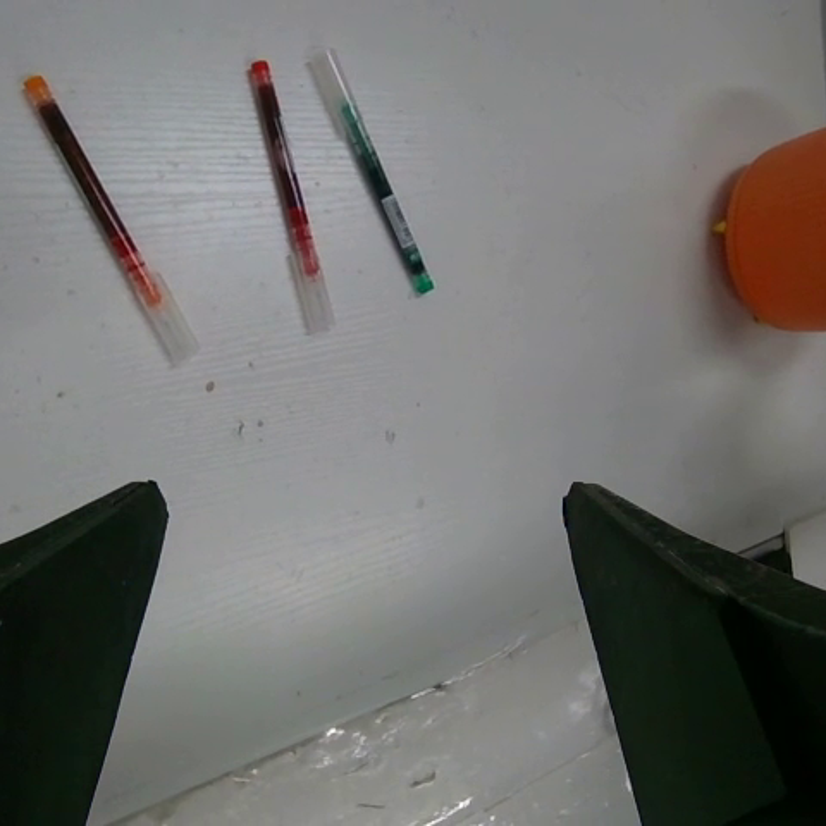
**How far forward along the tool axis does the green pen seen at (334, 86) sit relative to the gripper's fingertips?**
around 296 mm

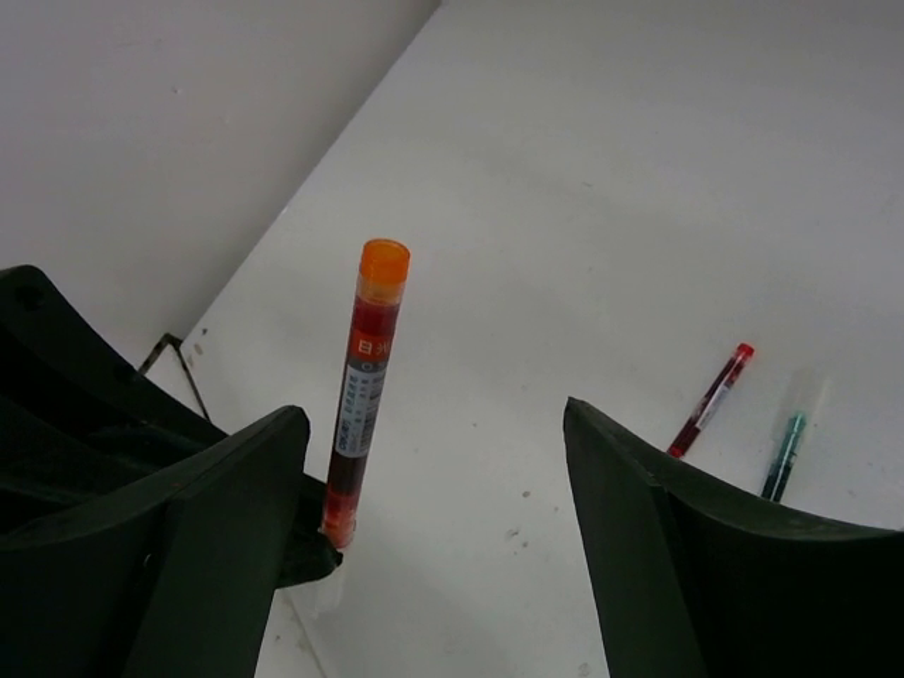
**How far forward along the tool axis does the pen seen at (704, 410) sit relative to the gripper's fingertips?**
around 98 mm

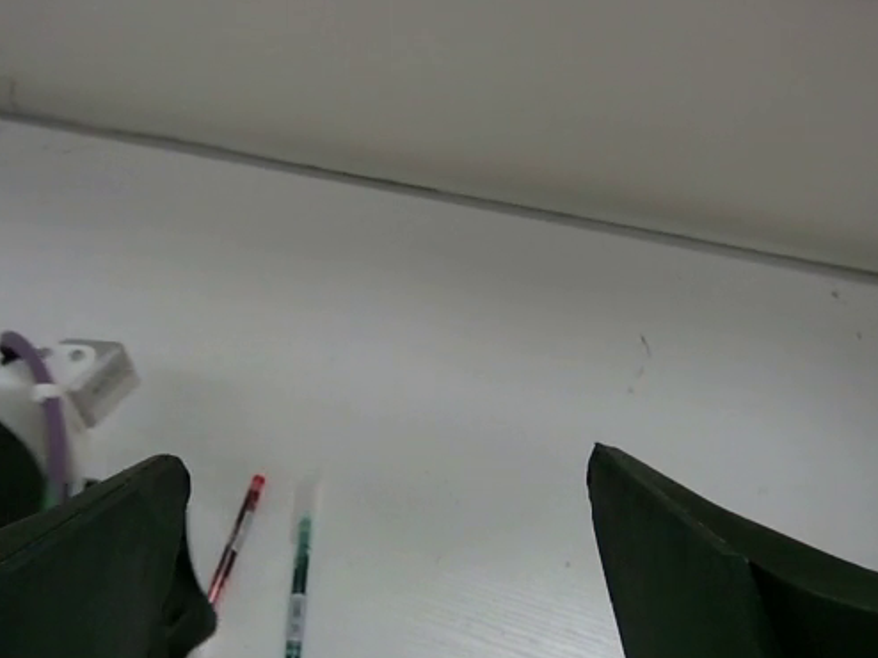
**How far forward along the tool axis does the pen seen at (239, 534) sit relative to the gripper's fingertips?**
around 149 mm

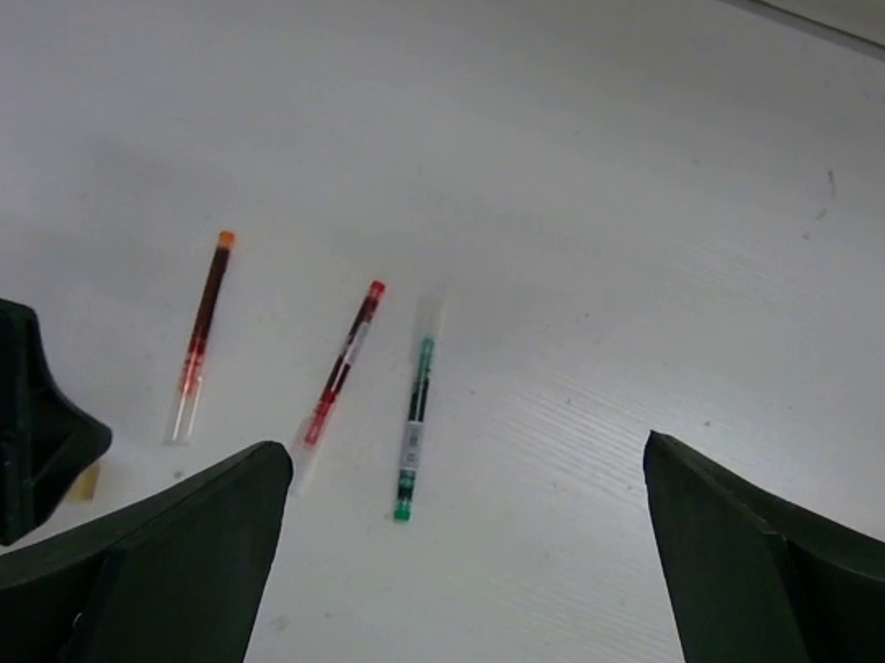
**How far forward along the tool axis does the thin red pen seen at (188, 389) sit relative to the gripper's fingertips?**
around 165 mm

